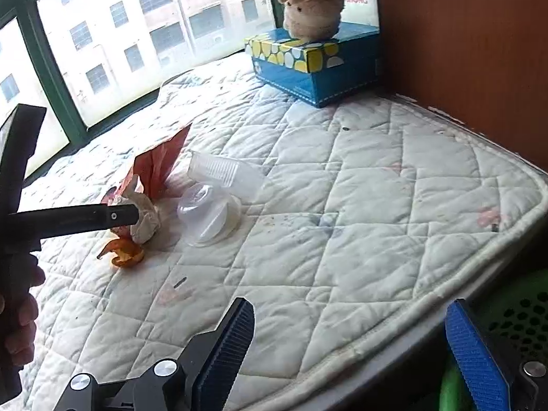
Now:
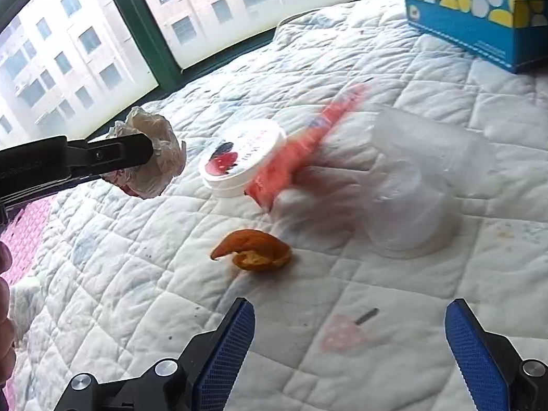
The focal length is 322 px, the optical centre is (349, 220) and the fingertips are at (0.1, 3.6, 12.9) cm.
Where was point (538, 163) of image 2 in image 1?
[308, 172]
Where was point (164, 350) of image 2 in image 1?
[72, 327]
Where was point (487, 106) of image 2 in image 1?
[286, 138]
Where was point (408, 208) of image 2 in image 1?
[204, 216]
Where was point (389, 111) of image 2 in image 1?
[198, 155]
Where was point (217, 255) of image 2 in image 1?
[100, 255]
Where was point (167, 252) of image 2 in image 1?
[75, 266]
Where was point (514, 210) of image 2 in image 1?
[279, 207]
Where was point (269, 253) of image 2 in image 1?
[130, 252]
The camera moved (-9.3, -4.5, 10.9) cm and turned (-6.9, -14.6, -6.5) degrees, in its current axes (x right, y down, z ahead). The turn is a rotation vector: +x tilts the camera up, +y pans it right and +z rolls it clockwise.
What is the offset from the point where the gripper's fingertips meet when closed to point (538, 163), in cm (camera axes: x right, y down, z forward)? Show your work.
In image 1: (308, 172)
Lens distortion: too large to triangulate
Depth ~ 20.8 cm
Right of the camera ~ 14.1 cm
Down from the camera ~ -4.3 cm
Offset = (right, down, depth) - fingertips = (14.1, -4.3, 20.8) - (0.1, 3.6, 12.9) = (14.0, -7.9, 7.9) cm
Between the fingers? no
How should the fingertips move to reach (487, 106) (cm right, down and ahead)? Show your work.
In image 1: (286, 138)
Lens distortion: too large to triangulate
Depth ~ 26.2 cm
Right of the camera ~ 12.6 cm
Down from the camera ~ -10.4 cm
Offset = (right, down, depth) - fingertips = (12.6, -10.4, 26.2) - (0.1, 3.6, 12.9) = (12.5, -14.0, 13.3) cm
Between the fingers? no
